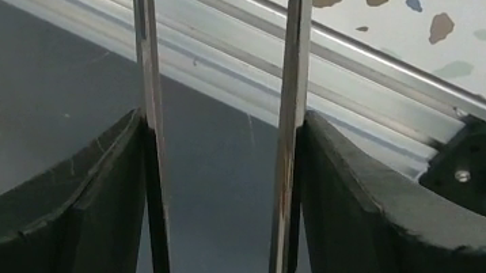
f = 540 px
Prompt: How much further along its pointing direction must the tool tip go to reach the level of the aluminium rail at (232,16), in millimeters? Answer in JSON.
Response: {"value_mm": 150}

